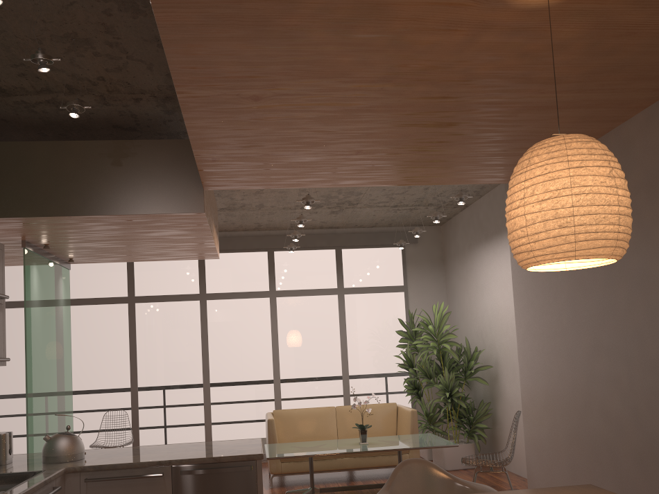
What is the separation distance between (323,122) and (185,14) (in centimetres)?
126

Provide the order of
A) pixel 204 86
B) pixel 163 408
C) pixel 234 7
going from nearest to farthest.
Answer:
pixel 234 7 → pixel 204 86 → pixel 163 408

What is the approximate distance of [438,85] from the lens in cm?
314

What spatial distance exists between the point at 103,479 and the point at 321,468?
376cm

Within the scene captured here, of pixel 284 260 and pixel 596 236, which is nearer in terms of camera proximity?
pixel 596 236

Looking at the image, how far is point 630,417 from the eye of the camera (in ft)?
12.1

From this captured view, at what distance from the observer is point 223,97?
3117 mm

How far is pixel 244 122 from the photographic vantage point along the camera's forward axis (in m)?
3.45

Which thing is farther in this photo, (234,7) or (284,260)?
(284,260)

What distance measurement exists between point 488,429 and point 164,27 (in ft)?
22.1

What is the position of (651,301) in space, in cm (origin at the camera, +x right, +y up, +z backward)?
(184, -31, -352)

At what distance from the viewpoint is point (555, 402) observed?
15.1 ft

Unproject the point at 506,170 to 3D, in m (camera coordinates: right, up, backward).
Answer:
(1.31, 0.56, -4.65)

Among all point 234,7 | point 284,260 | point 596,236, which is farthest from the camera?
point 284,260

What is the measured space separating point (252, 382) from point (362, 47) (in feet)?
22.3

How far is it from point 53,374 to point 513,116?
470 cm

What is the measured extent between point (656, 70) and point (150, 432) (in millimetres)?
7599

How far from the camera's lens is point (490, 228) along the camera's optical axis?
25.1 feet

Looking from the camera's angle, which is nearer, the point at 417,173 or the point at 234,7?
the point at 234,7

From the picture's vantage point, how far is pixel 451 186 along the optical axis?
24.1 ft

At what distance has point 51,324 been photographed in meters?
5.80

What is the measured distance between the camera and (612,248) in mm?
2023

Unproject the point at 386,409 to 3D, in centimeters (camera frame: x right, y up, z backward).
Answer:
(74, -208, -772)
